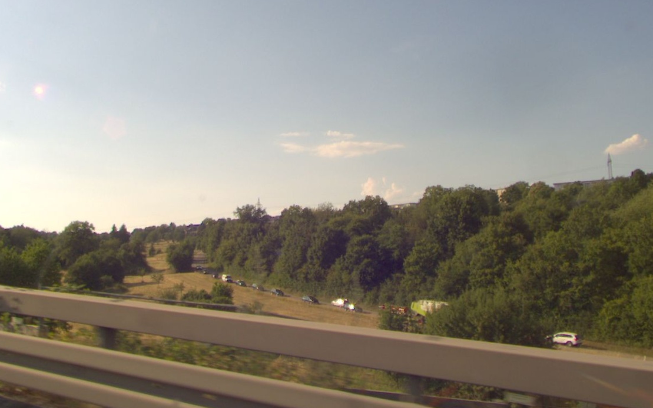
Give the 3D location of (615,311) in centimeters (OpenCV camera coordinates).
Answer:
(3898, 1411, 8432)

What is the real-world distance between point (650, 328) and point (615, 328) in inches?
183

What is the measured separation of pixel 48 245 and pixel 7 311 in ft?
24.2

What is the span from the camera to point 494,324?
4265 centimetres

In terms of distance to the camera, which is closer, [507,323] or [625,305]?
[507,323]

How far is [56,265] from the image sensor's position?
54420mm

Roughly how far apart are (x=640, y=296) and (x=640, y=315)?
2.57 metres

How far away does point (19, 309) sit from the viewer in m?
50.1

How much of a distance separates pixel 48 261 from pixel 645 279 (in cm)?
7782

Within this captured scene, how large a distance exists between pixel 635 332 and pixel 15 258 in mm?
77181

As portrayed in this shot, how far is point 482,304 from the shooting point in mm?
43256

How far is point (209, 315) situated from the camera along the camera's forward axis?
6596cm

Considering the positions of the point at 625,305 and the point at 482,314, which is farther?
the point at 625,305

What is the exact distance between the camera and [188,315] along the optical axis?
66.1m

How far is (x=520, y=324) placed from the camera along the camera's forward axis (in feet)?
138

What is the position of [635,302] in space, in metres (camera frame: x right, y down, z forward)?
(40.21, 12.43, 81.64)

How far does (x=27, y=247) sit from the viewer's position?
54794mm

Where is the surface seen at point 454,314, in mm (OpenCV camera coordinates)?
(9293, 7851, 44458)

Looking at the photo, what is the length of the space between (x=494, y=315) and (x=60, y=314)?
40.3 m

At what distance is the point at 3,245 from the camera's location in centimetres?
5951
